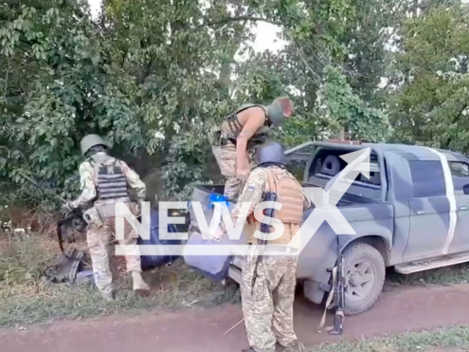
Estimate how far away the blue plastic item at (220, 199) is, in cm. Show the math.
Endpoints: (208, 200), (231, 202)
True span ≈ 21.4 cm
Span in the image = √((231 − 208)² + (202 − 200)²) = 23 px
Focal length ≈ 490 px
Depth = focal length × true span / span in the image = 490 × 21.4 / 23 = 455.9 cm
